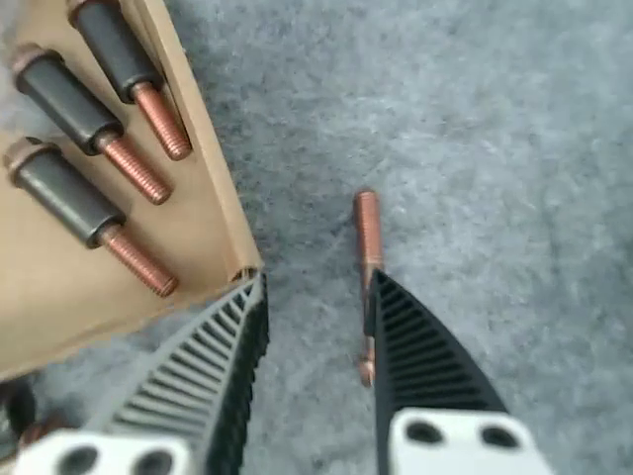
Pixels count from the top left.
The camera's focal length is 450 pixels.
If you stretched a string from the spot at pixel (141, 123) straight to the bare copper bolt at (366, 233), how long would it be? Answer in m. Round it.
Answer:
approx 0.10 m
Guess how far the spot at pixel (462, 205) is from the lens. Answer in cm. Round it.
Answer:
That's 17 cm.
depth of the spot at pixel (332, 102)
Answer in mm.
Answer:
Looks like 172 mm.
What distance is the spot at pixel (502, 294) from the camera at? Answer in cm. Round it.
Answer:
Depth: 17 cm.
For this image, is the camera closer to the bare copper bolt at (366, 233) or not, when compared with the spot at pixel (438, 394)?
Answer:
No
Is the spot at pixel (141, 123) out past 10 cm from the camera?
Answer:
Yes
